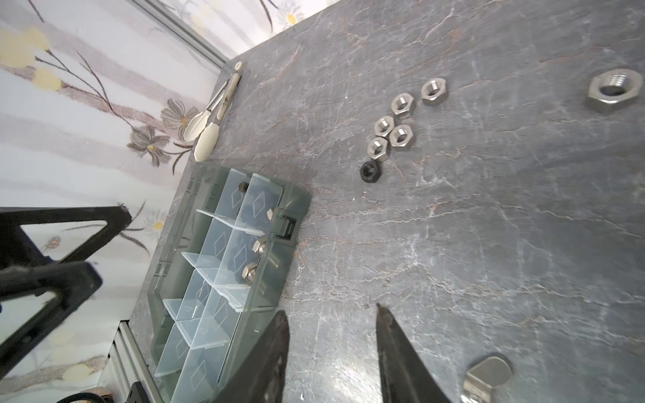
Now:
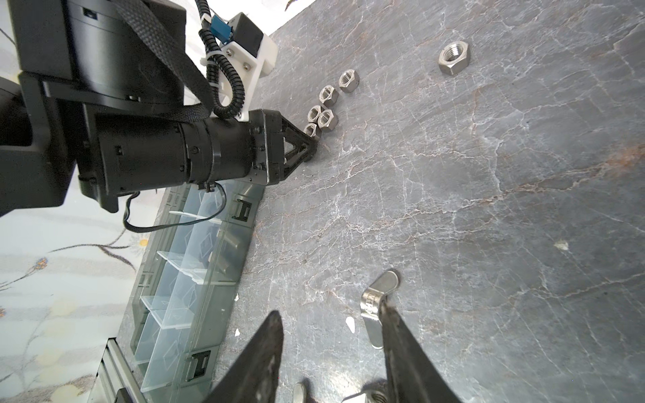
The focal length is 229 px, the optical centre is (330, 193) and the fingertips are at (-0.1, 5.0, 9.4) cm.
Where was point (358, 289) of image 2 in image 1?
[445, 364]
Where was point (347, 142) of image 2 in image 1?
[429, 170]
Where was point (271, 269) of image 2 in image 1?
[320, 303]
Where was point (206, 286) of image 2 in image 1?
[245, 314]
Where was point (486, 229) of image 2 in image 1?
out of view
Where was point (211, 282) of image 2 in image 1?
[250, 309]
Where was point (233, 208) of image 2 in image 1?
[278, 226]
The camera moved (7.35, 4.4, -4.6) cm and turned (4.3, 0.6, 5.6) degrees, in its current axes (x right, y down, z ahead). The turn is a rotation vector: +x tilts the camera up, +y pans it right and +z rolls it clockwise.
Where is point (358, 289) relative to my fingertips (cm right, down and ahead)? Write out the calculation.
Same point in image 1: (445, 364)
Lens distortion: small
Corrected for the turn = (445, 364) rotated by (-4.3, -0.6, -5.6) degrees = (467, 378)
Parallax in x = 467 - 358 = 109 px
Pixels from centre = 467 - 330 = 137 px
Depth = (focal length * move right - pixels from centre * move ahead) / parallax = (229 * 7.35 - 137 * (-4.6)) / 109 = (1683.15 - (-630.2)) / 109 = 2313.35 / 109 = 21.2 cm
Right of the camera ≈ 2.6 cm
Down from the camera ≈ 8.4 cm
From the fingertips = (right, down, depth) - fingertips = (2.6, 8.4, 21.2) - (-0.1, 5.0, 9.4) = (2.7, 3.4, 11.8) cm
Between the fingers? no
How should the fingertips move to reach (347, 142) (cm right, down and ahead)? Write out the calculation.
Same point in image 1: (429, 170)
Lens distortion: small
Corrected for the turn = (429, 170) rotated by (-4.3, -0.6, -5.6) degrees = (424, 178)
Parallax in x = 424 - 347 = 77 px
Pixels from centre = 424 - 330 = 94 px
Depth = (focal length * move right - pixels from centre * move ahead) / parallax = (229 * 7.35 - 94 * (-4.6)) / 77 = (1683.15 - (-432.4)) / 77 = 2115.55 / 77 = 27.5 cm
Right of the camera ≈ 2.0 cm
Down from the camera ≈ -5.7 cm
From the fingertips = (right, down, depth) - fingertips = (2.0, -5.7, 27.5) - (-0.1, 5.0, 9.4) = (2.1, -10.7, 18.1) cm
Between the fingers? no
